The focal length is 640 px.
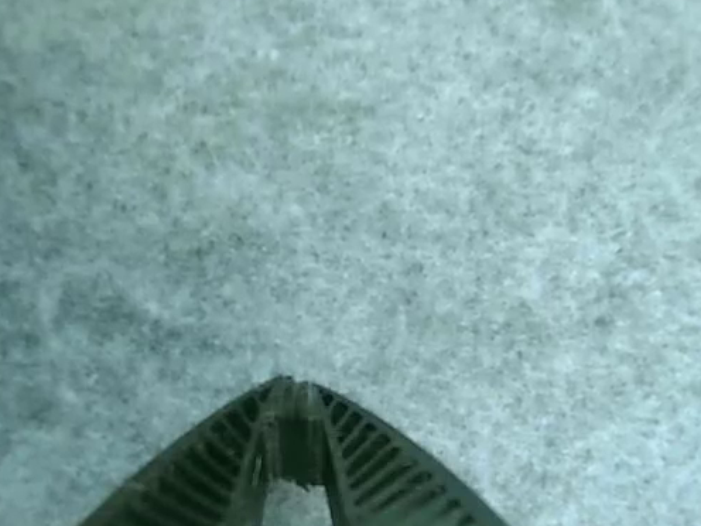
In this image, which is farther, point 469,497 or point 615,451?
point 615,451

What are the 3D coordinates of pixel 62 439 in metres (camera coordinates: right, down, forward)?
(-0.055, 0.034, 0.122)

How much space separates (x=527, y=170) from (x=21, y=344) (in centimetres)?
10.9

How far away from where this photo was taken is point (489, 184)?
0.14 metres

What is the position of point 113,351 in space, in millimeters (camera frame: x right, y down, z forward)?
(-46, 17, 125)

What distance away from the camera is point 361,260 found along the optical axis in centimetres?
13.3

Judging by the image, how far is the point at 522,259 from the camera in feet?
0.45

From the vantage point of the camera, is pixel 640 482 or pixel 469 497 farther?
pixel 640 482

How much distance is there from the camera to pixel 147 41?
0.13 m

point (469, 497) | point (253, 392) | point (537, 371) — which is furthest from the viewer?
point (537, 371)

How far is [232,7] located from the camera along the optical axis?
0.13 metres

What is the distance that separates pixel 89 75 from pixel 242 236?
4.4 centimetres

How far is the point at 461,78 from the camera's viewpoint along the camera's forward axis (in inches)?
5.47

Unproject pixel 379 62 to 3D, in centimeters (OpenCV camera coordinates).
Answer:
(0.6, -4.3, 13.7)

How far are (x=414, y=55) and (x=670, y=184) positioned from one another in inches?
2.52

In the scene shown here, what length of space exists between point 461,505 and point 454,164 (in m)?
0.07

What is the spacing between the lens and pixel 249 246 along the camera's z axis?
13.0cm

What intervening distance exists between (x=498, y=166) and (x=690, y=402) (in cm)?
6.7

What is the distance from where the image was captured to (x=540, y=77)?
141mm

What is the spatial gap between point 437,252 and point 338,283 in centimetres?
2.2

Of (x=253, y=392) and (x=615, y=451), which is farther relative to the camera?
(x=615, y=451)

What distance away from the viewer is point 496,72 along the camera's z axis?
0.14 meters

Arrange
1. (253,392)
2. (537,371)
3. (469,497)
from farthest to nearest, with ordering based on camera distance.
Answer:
(537,371)
(253,392)
(469,497)
